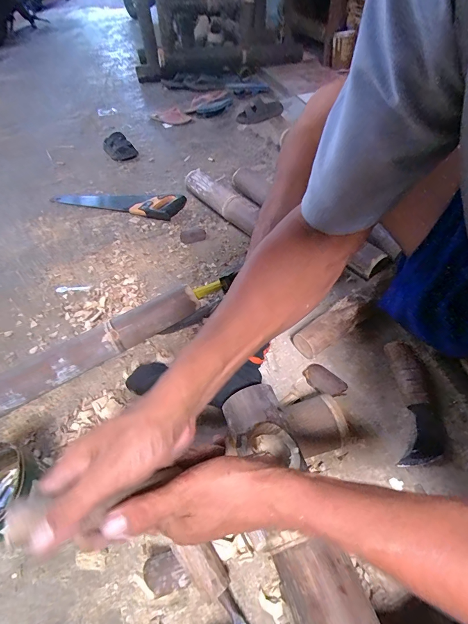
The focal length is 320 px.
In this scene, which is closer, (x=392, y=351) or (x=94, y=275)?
(x=392, y=351)

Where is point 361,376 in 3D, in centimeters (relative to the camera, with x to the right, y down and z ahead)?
(23.0, 11.7, 57.7)

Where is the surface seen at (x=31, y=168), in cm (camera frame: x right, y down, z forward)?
(-66.9, -47.4, 105.2)

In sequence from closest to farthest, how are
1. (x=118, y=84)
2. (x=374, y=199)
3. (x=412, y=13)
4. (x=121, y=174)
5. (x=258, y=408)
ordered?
(x=412, y=13) → (x=374, y=199) → (x=258, y=408) → (x=121, y=174) → (x=118, y=84)

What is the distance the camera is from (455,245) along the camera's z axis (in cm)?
38.7

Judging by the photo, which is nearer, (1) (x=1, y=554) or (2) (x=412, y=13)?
(2) (x=412, y=13)

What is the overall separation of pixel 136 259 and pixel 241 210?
0.302 meters

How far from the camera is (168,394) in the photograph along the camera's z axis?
0.856 feet

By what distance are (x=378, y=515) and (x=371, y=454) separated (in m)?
0.315

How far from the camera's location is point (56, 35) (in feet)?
5.667

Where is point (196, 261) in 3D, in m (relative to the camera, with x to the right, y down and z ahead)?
(-0.093, -0.127, 0.801)

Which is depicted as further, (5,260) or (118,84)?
(118,84)

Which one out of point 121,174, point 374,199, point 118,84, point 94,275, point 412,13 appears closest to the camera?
point 412,13

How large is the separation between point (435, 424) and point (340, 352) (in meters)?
0.187

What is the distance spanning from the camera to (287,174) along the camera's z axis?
0.443 meters

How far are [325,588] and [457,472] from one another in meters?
0.282

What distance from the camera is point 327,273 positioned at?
1.092ft

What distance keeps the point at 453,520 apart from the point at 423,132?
0.831 feet

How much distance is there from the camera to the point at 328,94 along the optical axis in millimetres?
416

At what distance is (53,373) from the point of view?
55.0 cm

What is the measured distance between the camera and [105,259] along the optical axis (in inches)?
32.32

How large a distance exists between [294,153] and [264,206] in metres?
0.079

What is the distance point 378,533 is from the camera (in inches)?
7.95
